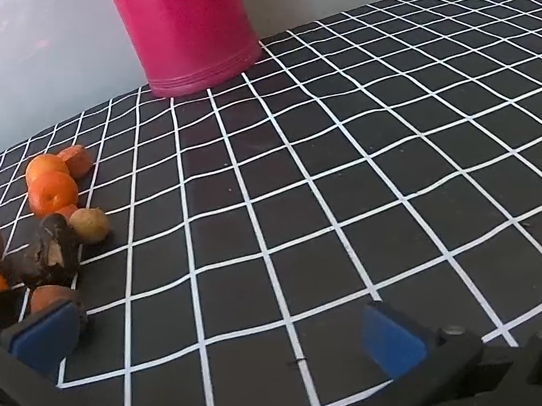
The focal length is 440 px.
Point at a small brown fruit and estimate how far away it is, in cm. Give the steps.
Location: (90, 224)
Edge pixels: (79, 208), (102, 240)
Size in pixels = √((102 - 79)² + (240 - 208)²) = 39 px
Real size ≈ 2.5 cm
Distance from the camera = focal length × real size / size in pixels = 440 × 2.5 / 39 = 28.2 cm
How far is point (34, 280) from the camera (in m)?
0.242
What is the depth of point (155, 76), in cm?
44.9
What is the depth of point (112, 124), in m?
0.446
